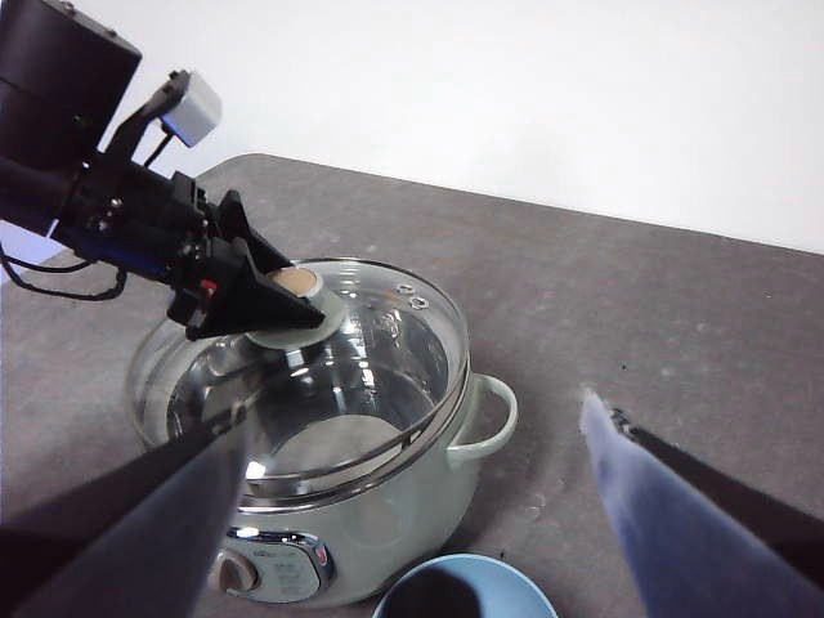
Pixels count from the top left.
**Is the separation between the blue bowl near (458,585) and the tool tip below 600 mm? (yes/no)**
yes

